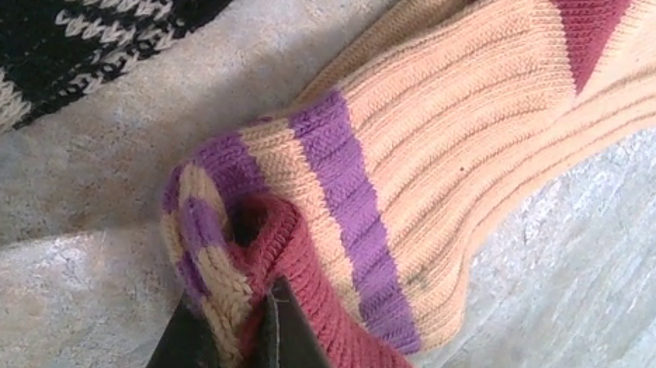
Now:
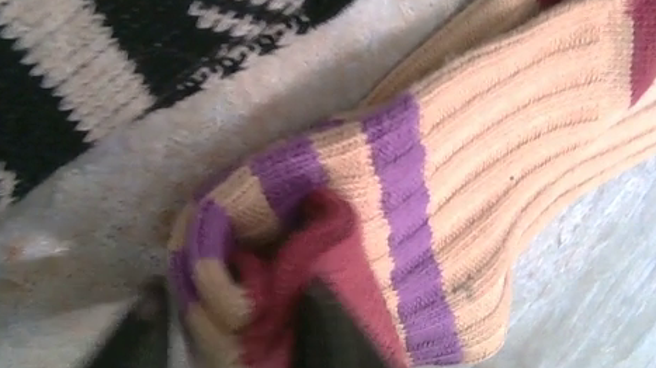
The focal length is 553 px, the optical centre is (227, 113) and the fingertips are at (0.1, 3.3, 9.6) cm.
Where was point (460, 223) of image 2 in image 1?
[412, 217]
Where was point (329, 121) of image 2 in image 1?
[257, 118]
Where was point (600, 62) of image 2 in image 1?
[536, 51]
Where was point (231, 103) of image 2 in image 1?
[132, 107]
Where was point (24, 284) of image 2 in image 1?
out of view
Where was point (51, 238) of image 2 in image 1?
out of view
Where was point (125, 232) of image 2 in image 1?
[35, 235]
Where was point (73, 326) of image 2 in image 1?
out of view
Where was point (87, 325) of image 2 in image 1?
[5, 326]
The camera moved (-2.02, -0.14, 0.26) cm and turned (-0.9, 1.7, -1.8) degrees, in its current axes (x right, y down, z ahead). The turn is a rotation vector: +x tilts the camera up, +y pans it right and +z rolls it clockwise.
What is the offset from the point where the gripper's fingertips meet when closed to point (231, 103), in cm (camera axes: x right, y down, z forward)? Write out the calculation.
In image 1: (132, 107)
Lens distortion: small
With the camera's turn undone = (132, 107) rotated by (0.9, -1.7, 1.8) degrees = (115, 95)
Shift in x = 115 - 231 = -116 px
Pixels from centre = 115 - 227 = -112 px
Depth = (focal length * move right - pixels from centre * move ahead) / shift = (553 * (-2.02) - (-112) * 0.26) / (-116) = (-1117.06 - (-29.12)) / (-116) = -1087.94 / (-116) = 9.4 cm
Right of the camera = (x - centre x) * depth / focal length = (231 - 227) * 9.4 / 553 = 0.1 cm
Down from the camera = (y - centre y) * depth / focal length = (103 - 113) * 9.4 / 553 = -0.2 cm
Offset = (right, down, depth) - fingertips = (0.1, -0.2, 9.4) - (0.1, 3.3, 9.6) = (0.0, -3.5, -0.2) cm
Would the fingertips close on that exact spot? no
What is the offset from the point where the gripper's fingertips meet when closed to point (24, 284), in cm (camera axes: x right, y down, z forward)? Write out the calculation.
In image 1: out of view, so can't triangulate
Depth ~ 8.8 cm
Right of the camera = (x - centre x) * depth / focal length = (24 - 227) * 8.8 / 553 = -3.2 cm
Down from the camera = (y - centre y) * depth / focal length = (284 - 113) * 8.8 / 553 = 2.7 cm
Offset = (right, down, depth) - fingertips = (-3.2, 2.7, 8.8) - (0.1, 3.3, 9.6) = (-3.3, -0.6, -0.8) cm
Would the fingertips close on that exact spot? maybe
